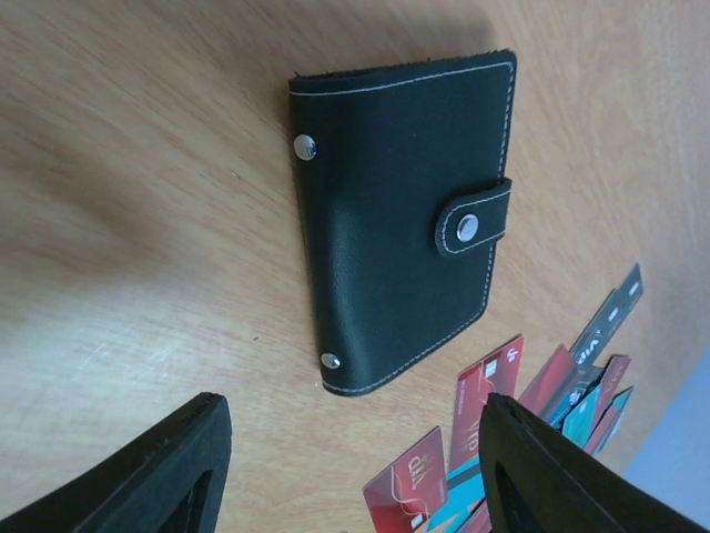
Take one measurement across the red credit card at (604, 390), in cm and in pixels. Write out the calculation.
Real span ≈ 5.8 cm
Endpoints: (594, 412), (622, 355)
Span in pixels = √((622 − 594)² + (412 − 355)²) = 64 px
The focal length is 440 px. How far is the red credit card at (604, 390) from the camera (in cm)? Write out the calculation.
Depth = focal length × real span / span in pixels = 440 × 5.8 / 64 = 39.9 cm
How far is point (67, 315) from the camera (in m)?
0.10
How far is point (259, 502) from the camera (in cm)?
17.3
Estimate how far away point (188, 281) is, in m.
0.12
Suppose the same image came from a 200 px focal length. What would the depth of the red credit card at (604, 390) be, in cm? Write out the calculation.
Depth = focal length × real span / span in pixels = 200 × 5.8 / 64 = 18.1 cm
